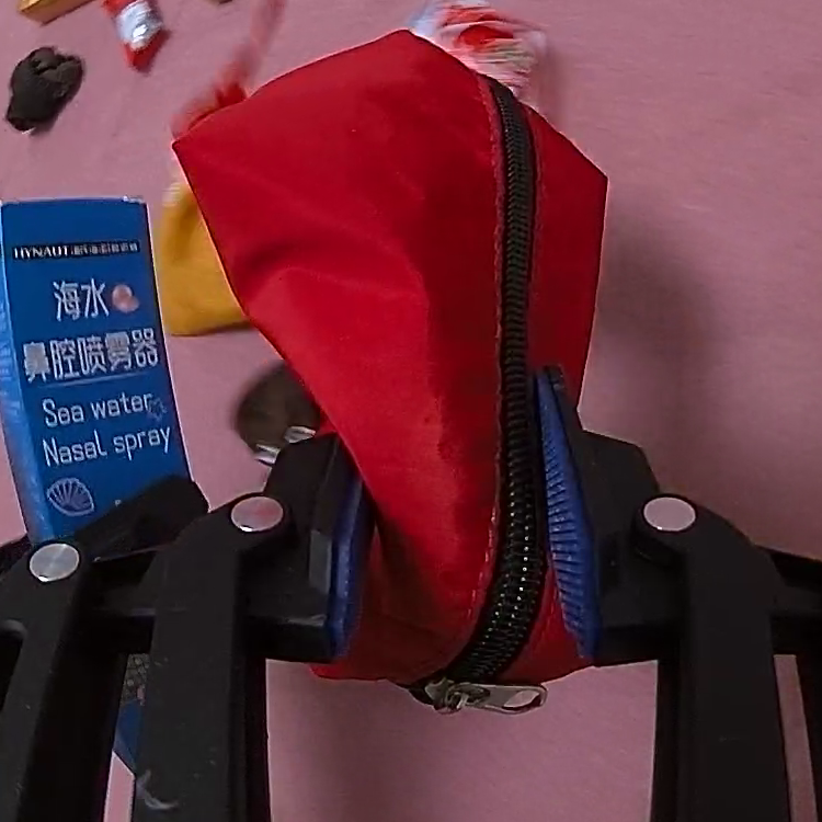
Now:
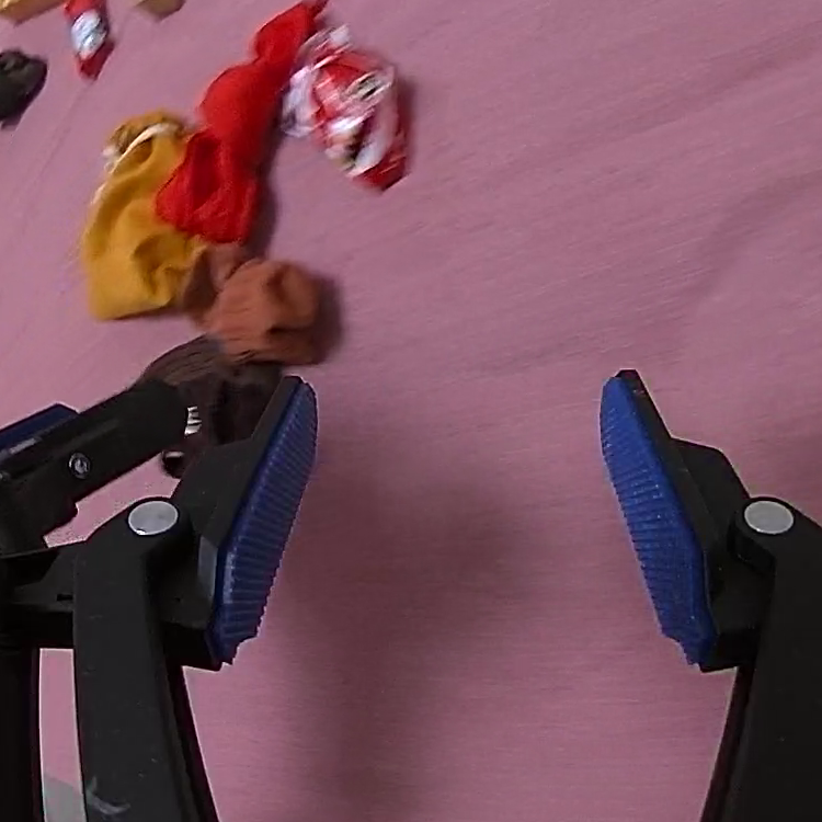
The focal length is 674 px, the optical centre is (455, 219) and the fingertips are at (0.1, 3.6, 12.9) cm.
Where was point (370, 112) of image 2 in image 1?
[523, 76]
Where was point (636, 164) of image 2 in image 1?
[811, 124]
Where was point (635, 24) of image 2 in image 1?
out of view
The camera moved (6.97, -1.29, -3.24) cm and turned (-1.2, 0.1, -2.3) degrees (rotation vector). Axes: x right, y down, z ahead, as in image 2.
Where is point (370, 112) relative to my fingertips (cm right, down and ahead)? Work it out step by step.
Match in image 1: (523, 76)
Lens distortion: small
Without the rotation = (523, 76) rotated by (1.2, -0.1, 2.3) degrees = (528, 64)
Parallax in x = 528 - 370 = 158 px
Pixels from centre = 528 - 455 = 73 px
Depth = (focal length * move right - pixels from centre * move ahead) / parallax = (674 * 6.97 - 73 * (-3.24)) / 158 = (4697.78 - (-236.52)) / 158 = 4934.3 / 158 = 31.2 cm
Right of the camera = (x - centre x) * depth / focal length = (370 - 455) * 31.2 / 674 = -3.9 cm
Down from the camera = (y - centre y) * depth / focal length = (112 - 219) * 31.2 / 674 = -5.0 cm
From the fingertips = (right, down, depth) - fingertips = (-3.9, -5.0, 31.2) - (0.1, 3.6, 12.9) = (-4.0, -8.6, 18.3) cm
Would the fingertips close on that exact spot? no
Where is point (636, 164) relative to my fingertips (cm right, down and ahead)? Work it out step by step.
Match in image 1: (811, 124)
Lens distortion: too large to triangulate
Depth ≈ 28.3 cm
Right of the camera ≈ 7.8 cm
Down from the camera ≈ -2.4 cm
From the fingertips = (right, down, depth) - fingertips = (7.8, -2.4, 28.3) - (0.1, 3.6, 12.9) = (7.7, -6.0, 15.4) cm
Would the fingertips close on that exact spot? no
